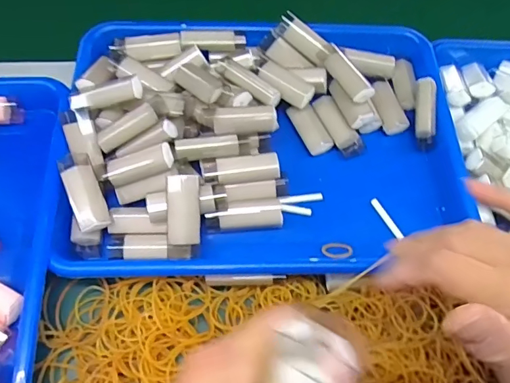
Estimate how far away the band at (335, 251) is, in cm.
34.6
